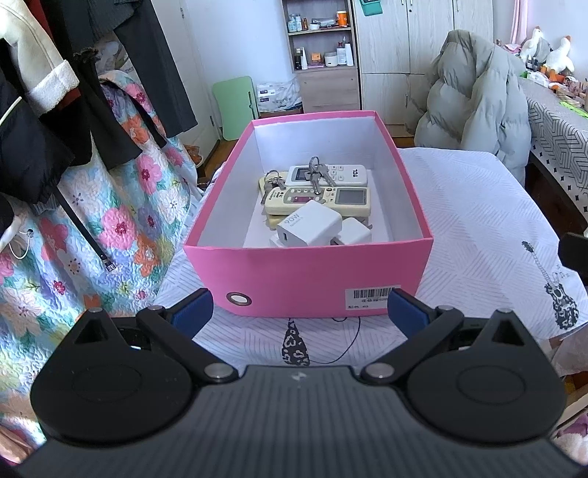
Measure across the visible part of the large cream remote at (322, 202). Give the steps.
Physical size: about 13.9 cm
Opposite edges: (265, 202), (370, 202)
Size in the image = 370 - 265 = 105 px
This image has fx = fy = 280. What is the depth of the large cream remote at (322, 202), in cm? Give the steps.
Depth = focal length * physical size / size in the image = 280 * 13.9 / 105 = 37.1 cm
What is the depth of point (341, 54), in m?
1.712
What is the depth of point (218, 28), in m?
1.790
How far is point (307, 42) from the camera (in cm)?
178.2
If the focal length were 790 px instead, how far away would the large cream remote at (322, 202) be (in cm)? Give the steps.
Depth = focal length * physical size / size in the image = 790 * 13.9 / 105 = 104.6 cm
